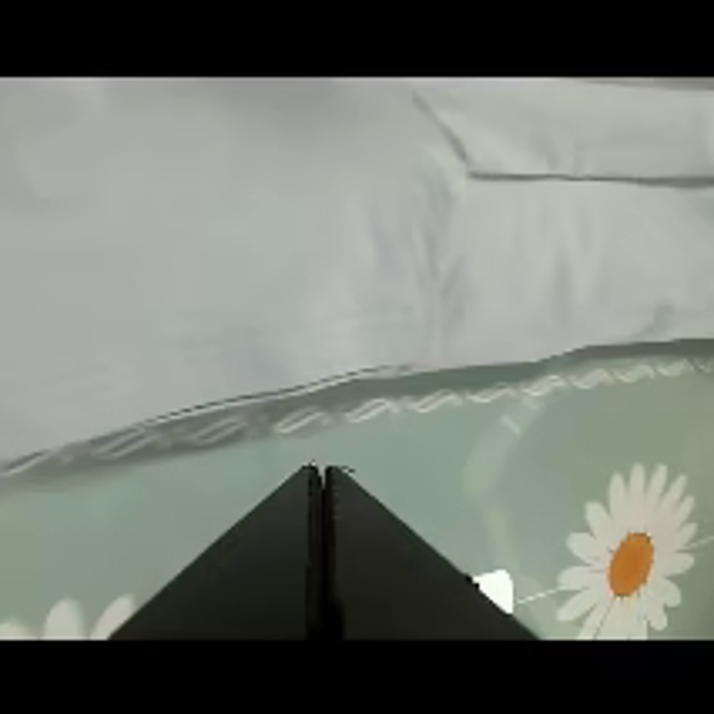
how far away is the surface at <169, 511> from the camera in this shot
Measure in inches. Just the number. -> 11.9
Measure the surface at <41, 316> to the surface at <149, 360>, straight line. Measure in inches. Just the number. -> 1.6
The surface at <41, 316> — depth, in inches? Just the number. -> 10.4
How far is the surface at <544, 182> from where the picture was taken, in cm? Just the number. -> 37.9
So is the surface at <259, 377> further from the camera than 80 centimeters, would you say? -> No
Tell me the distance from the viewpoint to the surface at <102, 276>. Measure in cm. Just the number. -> 27.3
